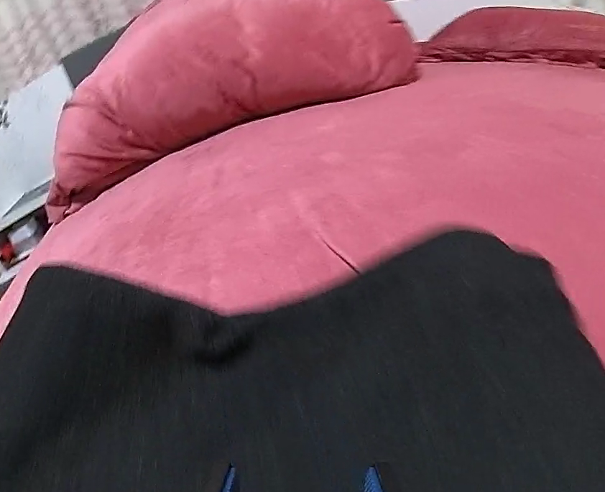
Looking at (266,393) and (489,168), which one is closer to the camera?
(266,393)

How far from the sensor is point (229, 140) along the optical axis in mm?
809

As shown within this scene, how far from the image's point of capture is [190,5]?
0.903 m

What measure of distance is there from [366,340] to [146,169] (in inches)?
31.86

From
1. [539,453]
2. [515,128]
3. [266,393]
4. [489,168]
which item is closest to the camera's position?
[539,453]

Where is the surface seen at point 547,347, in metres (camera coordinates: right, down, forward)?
(0.082, 0.030, 0.129)

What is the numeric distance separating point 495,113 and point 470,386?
0.562m

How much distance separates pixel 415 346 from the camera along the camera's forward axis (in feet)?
0.478

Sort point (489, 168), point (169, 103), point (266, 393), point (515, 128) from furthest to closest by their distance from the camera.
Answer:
1. point (169, 103)
2. point (515, 128)
3. point (489, 168)
4. point (266, 393)

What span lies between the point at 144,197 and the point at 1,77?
4.314ft

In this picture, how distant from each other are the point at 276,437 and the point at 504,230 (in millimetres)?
258

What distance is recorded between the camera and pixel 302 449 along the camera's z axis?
13.6cm

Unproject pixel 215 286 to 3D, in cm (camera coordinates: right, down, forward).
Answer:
(-7.4, 3.3, 37.1)

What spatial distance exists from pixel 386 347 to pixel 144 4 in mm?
1666

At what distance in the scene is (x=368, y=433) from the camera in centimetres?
13.0

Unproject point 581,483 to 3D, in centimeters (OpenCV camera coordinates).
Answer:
(7.9, 6.1, 9.2)

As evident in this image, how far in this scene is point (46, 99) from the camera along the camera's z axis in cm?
141.7

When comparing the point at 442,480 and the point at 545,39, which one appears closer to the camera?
the point at 442,480

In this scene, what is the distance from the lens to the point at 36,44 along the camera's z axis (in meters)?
1.355

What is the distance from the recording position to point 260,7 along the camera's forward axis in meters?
0.841

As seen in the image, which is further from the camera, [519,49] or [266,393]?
[519,49]

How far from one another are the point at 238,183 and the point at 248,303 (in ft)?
0.930

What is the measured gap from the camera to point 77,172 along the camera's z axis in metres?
0.814
